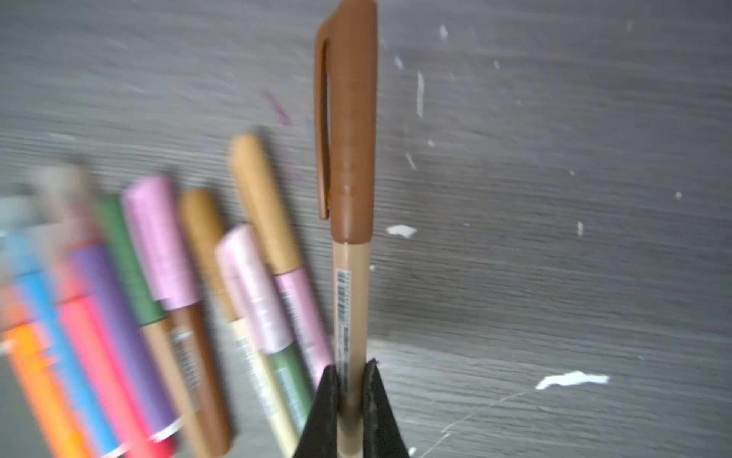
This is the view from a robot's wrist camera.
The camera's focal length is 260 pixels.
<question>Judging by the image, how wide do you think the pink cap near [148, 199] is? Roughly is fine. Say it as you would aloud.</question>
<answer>two centimetres</answer>
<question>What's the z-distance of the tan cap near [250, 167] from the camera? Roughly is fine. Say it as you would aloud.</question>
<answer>eleven centimetres</answer>
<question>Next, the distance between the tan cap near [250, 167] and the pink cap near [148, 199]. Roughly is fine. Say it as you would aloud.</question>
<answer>five centimetres</answer>
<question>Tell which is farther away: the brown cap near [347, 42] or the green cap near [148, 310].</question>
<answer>the green cap</answer>
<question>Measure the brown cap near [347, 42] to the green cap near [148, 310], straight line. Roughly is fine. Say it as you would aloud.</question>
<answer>fourteen centimetres</answer>
